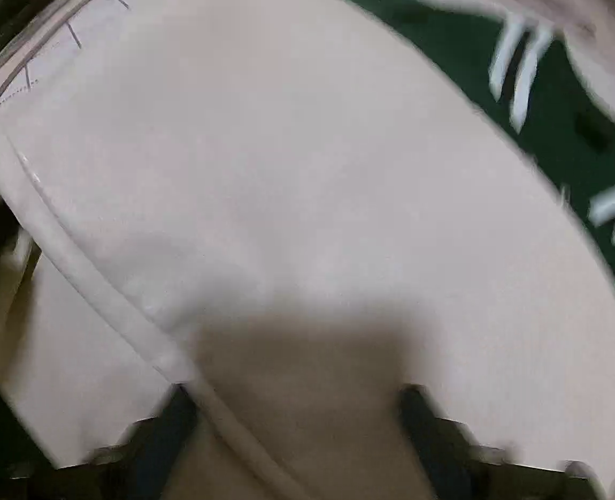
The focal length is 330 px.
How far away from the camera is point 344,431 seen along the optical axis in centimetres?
10.1

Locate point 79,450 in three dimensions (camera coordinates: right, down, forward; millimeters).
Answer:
(-97, 80, 94)

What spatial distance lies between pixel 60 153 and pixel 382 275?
0.563 ft

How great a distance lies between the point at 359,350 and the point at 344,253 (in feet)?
0.114

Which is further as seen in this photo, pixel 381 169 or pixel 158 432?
pixel 381 169

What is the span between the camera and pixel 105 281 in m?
0.115

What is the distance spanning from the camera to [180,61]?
0.150 meters

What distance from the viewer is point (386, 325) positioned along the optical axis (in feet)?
0.362

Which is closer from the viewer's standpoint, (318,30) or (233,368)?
(233,368)

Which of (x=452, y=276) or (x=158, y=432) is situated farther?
(x=452, y=276)

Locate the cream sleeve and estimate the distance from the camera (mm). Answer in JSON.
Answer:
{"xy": [272, 179], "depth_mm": 126}

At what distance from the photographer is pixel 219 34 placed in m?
0.157

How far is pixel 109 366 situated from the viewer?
0.105m

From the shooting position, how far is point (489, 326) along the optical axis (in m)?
0.110

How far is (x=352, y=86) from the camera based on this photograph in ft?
0.466

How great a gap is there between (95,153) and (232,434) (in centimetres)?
14.2

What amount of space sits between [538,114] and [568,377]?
14.0 centimetres

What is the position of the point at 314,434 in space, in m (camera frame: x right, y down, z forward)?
(0.003, 0.063, 0.101)
